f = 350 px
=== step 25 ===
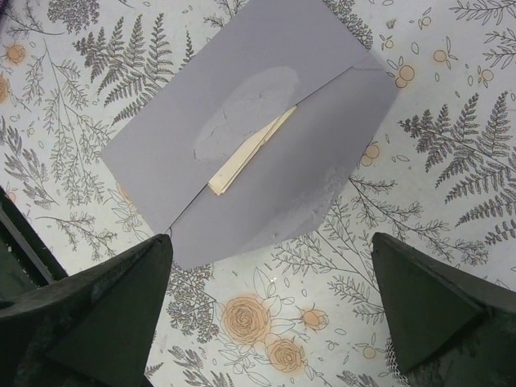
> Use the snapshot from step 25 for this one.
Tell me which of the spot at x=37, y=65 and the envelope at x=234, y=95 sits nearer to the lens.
The envelope at x=234, y=95.
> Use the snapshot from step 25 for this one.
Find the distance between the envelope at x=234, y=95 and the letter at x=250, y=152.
4.6 cm.
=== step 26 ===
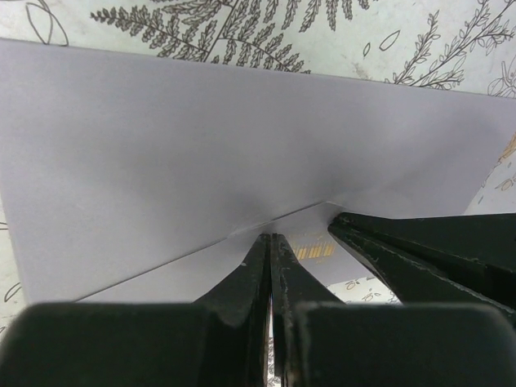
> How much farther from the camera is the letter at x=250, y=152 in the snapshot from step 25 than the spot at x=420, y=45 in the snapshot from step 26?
15.1 cm.
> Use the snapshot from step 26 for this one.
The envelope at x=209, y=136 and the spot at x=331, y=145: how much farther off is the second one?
2.2 cm.
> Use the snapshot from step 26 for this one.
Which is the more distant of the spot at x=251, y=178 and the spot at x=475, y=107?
The spot at x=475, y=107.
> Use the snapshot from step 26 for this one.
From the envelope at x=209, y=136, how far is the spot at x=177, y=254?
5.0 cm.
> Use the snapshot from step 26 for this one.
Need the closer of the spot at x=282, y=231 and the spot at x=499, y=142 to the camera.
The spot at x=282, y=231.
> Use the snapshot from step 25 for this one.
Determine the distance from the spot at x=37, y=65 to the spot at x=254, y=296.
28.7 cm.
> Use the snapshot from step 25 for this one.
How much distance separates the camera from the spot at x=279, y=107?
26.7 cm.
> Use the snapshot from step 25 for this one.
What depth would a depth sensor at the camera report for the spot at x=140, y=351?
11.5 cm.
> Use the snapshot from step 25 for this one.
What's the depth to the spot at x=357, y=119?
25.5 cm.
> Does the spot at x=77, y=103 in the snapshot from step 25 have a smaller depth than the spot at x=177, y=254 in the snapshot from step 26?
Nope.
